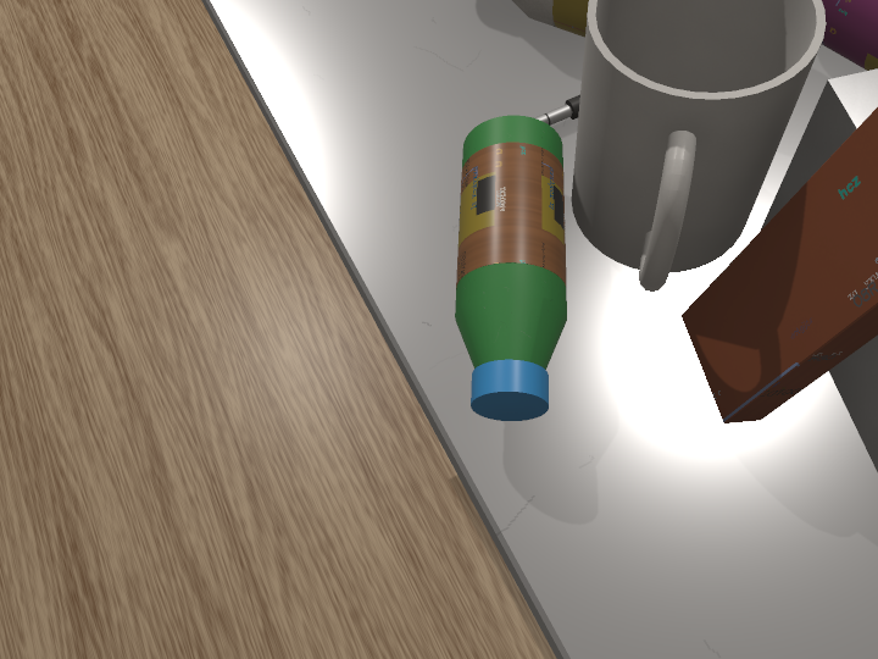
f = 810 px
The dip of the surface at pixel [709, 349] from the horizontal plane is 70°.
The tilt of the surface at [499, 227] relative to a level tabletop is 12°.
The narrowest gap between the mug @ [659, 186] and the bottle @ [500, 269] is 0.5 centimetres.
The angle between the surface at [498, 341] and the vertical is 63°.
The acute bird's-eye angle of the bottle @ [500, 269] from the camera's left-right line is 87°.
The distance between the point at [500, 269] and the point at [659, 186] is 6.8 centimetres.
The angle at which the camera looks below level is 62°.
